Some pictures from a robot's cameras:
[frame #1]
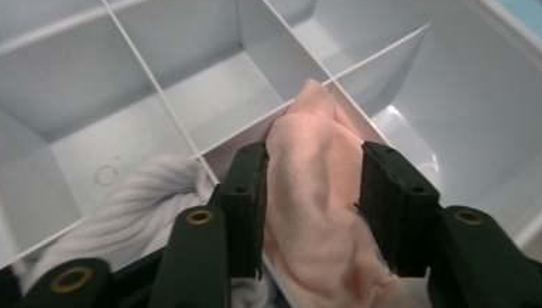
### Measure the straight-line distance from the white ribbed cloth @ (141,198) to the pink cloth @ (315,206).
~5.6 centimeters

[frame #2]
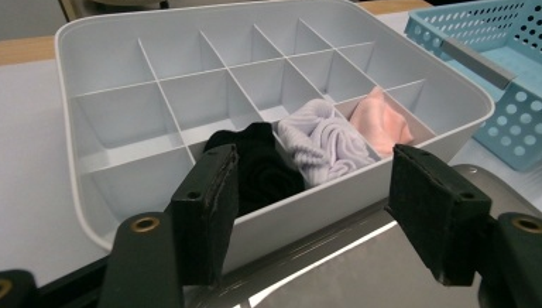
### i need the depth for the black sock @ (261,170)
~18.9 centimeters

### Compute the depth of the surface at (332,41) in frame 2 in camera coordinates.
~39.0 centimeters

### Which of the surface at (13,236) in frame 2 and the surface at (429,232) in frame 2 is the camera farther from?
the surface at (13,236) in frame 2

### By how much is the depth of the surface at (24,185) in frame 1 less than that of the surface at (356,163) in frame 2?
9.2 centimeters

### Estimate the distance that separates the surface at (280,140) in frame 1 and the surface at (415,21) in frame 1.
~9.4 centimeters

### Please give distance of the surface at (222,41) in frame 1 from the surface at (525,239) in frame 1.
~16.9 centimeters

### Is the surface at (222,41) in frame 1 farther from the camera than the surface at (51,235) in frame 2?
no

